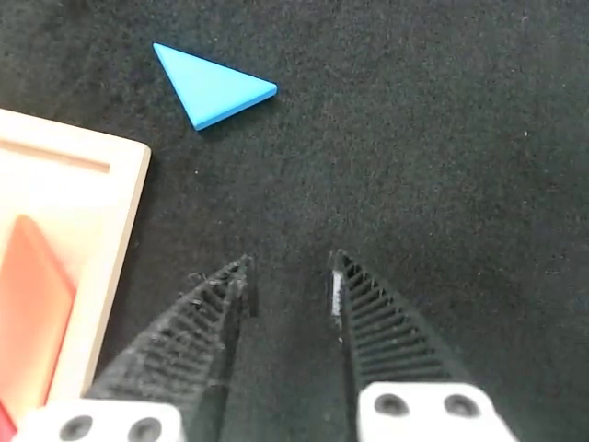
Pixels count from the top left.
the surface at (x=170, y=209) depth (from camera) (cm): 15.6
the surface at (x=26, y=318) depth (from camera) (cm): 14.3
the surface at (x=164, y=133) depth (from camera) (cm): 15.9
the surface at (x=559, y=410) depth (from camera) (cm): 16.2
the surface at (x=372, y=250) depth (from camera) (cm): 16.1
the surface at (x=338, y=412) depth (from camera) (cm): 15.4
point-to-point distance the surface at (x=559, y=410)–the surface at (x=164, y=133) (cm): 18.6
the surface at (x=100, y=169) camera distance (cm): 15.3
